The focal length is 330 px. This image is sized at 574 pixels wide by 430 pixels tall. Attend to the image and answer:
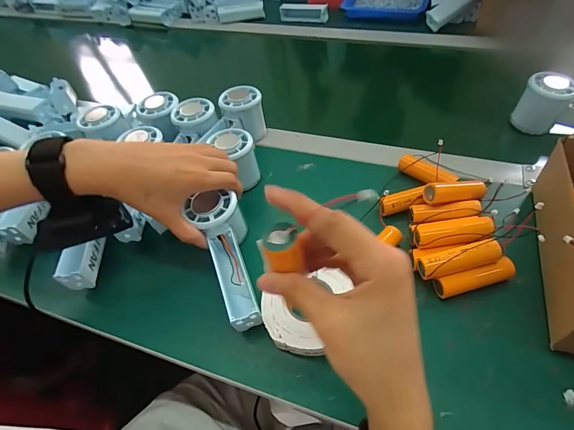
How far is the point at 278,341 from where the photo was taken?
0.280 metres

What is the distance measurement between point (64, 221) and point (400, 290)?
27.9 centimetres

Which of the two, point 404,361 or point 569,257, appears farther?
point 569,257

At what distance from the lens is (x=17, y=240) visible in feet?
1.320

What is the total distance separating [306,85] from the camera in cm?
120.5

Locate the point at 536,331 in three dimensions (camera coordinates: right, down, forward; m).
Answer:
(0.218, 0.101, 0.261)

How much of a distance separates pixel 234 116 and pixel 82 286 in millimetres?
269

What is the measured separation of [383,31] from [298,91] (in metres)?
0.577

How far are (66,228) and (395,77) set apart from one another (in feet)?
3.340

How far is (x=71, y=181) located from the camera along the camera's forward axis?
284 mm

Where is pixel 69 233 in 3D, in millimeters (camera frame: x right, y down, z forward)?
(-187, 18, 303)

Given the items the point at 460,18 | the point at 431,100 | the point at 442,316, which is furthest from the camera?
the point at 431,100

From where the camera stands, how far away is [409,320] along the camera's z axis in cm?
15.3

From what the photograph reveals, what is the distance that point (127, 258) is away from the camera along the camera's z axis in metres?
0.387

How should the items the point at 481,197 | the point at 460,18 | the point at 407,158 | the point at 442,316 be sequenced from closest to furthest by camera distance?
the point at 442,316 → the point at 481,197 → the point at 407,158 → the point at 460,18

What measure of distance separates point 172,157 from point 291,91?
104.4 centimetres

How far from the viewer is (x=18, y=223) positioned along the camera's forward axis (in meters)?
0.395

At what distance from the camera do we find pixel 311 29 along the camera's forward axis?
0.724 m

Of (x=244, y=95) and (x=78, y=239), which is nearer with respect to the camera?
(x=78, y=239)

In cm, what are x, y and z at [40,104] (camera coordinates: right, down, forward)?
(-36.4, -16.2, 54.0)

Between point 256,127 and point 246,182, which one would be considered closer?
point 246,182

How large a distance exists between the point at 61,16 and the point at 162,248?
855 millimetres

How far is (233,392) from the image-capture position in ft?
1.463
